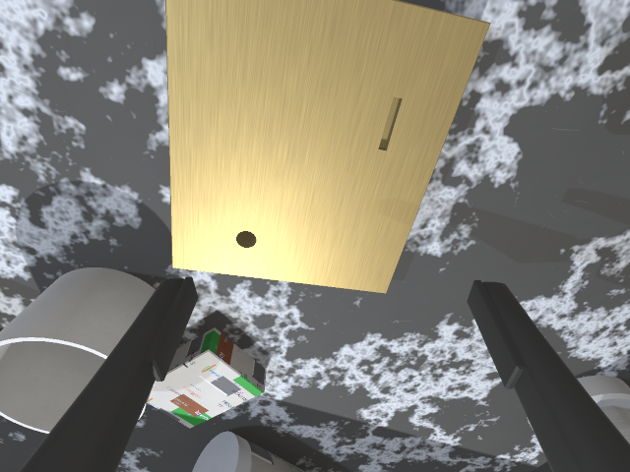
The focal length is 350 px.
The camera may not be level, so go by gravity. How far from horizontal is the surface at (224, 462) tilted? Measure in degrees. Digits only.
90

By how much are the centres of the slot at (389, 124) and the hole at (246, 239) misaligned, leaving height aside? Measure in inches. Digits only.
3.7

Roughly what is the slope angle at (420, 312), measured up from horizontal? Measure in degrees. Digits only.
0

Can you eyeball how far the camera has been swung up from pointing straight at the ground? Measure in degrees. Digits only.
32

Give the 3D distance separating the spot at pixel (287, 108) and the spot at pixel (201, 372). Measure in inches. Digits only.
7.4

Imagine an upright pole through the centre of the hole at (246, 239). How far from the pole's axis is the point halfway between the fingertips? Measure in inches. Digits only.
2.1

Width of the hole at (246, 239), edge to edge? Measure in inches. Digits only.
0.4

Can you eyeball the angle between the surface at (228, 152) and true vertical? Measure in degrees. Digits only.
90

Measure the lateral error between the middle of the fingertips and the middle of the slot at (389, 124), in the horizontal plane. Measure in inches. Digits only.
1.6

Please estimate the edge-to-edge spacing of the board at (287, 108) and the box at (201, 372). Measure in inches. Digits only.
2.5

